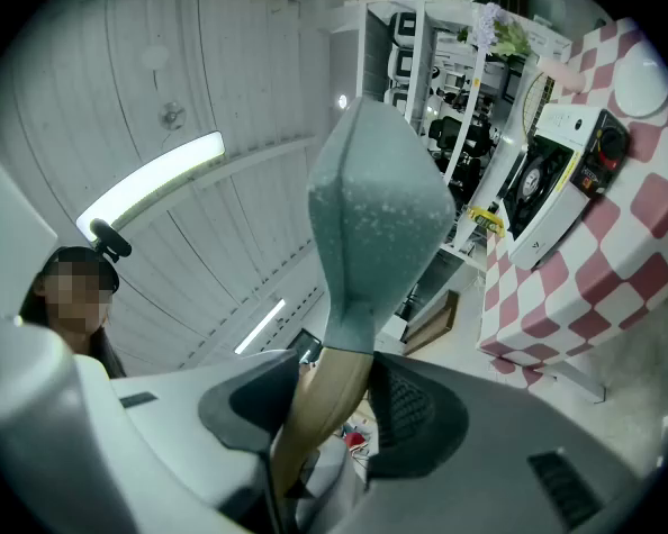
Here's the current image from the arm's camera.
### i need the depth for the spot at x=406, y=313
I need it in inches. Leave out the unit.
160.9

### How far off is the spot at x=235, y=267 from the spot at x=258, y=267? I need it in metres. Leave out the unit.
0.404

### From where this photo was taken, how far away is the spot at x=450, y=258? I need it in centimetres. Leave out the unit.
356.7

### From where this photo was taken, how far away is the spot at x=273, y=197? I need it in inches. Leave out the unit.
82.7

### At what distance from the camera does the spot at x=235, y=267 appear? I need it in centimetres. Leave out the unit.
208.0

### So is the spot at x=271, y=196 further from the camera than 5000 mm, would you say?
No

